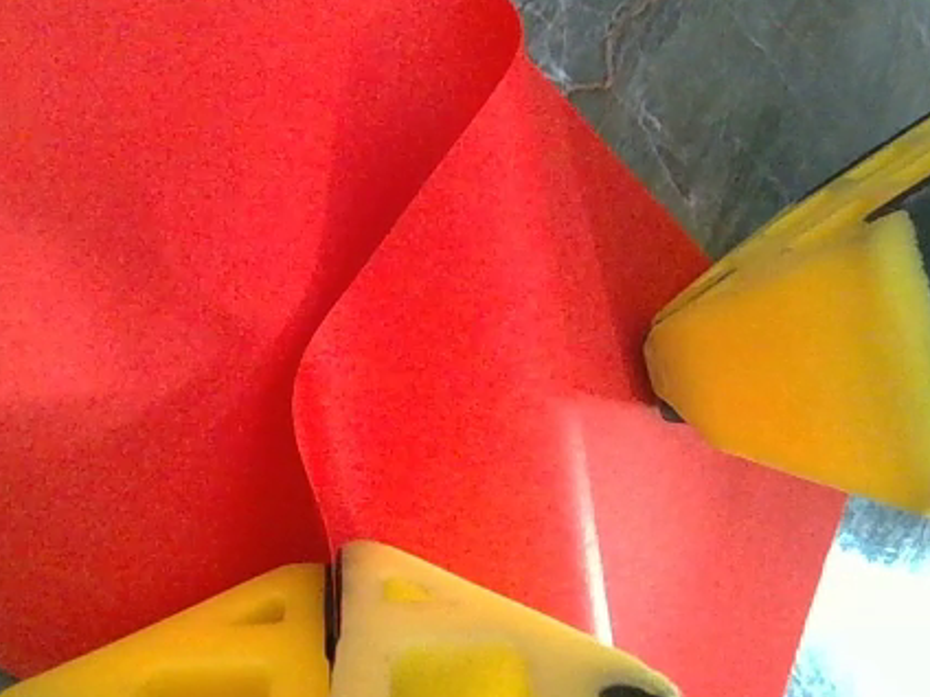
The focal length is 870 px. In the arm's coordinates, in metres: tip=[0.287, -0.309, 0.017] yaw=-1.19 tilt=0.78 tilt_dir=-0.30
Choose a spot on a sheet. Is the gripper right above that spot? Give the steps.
Sheet: pixel (44, 187)
Going straight down, the gripper lands at: (333, 589)
Offset right in the image: about -0.033 m
Offset up in the image: about 0.042 m
Image right, in the arm's axes = (cos(yaw), sin(yaw)) = (cos(-1.19), sin(-1.19)) = (0.372, -0.928)
Image up, in the arm's axes = (-sin(yaw), cos(yaw)) = (0.928, 0.372)
Move = offset right * image right + offset up * image up = -0.033 * (0.372, -0.928) + 0.042 * (0.928, 0.372) = (0.027, 0.046) m
New position = tip + move = (0.287, -0.309) + (0.027, 0.046) = (0.314, -0.263) m
Length of the move = sqrt(0.027^2 + 0.046^2) = 0.053 m
Lined up (within 0.02 m)? 0.053 >= 0.02, so no
